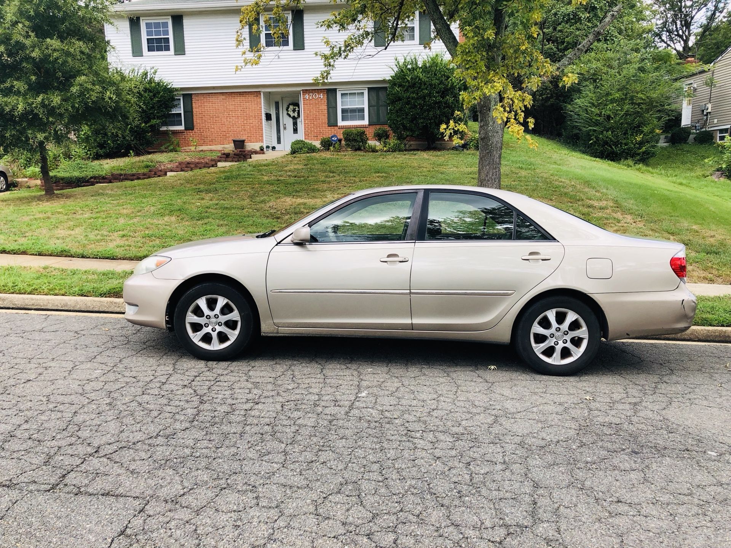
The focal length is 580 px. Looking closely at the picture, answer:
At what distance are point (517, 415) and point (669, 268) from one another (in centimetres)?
205

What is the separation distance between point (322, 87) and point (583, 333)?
1972 cm

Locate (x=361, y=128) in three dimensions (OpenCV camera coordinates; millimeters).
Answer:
(-152, -5533, 21953)

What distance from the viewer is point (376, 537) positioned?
2.70 m

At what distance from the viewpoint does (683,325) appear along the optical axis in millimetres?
5023

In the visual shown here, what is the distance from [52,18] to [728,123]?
3232cm

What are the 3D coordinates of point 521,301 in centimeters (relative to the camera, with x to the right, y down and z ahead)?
(134, 24, 496)

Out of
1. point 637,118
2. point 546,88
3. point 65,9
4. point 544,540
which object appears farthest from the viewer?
point 546,88

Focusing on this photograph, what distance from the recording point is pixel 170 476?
10.6 feet

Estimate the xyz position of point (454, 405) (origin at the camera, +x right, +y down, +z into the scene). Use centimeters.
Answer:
(67, 98, 432)

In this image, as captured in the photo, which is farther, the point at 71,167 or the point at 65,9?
the point at 71,167

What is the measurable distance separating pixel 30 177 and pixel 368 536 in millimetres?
21152

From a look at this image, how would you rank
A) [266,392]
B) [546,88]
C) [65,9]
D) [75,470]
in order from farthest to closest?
[546,88] → [65,9] → [266,392] → [75,470]

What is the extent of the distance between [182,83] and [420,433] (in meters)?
22.2

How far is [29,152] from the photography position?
1434 cm

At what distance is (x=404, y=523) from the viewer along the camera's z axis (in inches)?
111

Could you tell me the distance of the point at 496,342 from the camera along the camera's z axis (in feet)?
16.7

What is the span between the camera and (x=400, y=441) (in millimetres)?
3701

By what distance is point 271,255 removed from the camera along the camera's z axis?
517 centimetres

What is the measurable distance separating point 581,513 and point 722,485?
0.93 meters

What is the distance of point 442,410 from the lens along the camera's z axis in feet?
13.9

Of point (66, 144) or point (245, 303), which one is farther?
point (66, 144)

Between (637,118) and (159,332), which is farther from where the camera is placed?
(637,118)
